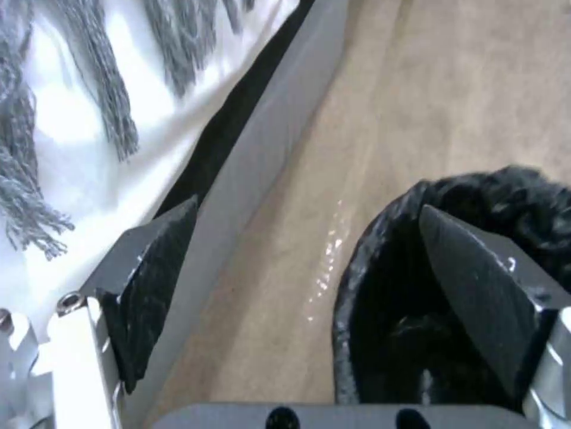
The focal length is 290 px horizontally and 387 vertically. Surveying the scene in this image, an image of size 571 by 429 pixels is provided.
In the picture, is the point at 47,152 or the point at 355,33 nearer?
the point at 47,152

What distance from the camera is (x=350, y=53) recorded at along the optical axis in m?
0.899

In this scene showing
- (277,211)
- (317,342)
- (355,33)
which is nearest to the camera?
(317,342)

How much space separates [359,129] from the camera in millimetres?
720

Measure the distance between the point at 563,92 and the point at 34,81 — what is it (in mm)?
971

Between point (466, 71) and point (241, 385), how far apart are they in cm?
81.2

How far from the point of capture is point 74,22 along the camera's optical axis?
168 mm

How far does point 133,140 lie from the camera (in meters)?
0.209

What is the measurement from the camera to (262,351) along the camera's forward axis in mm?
492

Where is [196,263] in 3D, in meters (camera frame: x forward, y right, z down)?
(0.462, -0.141, 0.059)

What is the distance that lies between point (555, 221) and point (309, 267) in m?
0.372

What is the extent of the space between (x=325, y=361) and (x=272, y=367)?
0.282 feet

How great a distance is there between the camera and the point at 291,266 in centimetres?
56.4

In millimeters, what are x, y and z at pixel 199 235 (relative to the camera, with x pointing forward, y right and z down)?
(443, -130, 24)

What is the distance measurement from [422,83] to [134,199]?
77.9 centimetres

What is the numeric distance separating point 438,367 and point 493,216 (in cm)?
21.0

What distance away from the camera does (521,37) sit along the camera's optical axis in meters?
0.817

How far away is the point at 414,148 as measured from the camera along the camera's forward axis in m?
0.664

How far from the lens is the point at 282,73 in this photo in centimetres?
55.8

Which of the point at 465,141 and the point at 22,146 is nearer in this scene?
the point at 22,146

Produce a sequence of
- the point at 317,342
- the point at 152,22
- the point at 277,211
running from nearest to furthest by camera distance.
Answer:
the point at 152,22 → the point at 317,342 → the point at 277,211

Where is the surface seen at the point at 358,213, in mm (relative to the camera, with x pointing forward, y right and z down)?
(598, 153, -2)

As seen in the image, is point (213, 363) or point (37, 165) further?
point (213, 363)
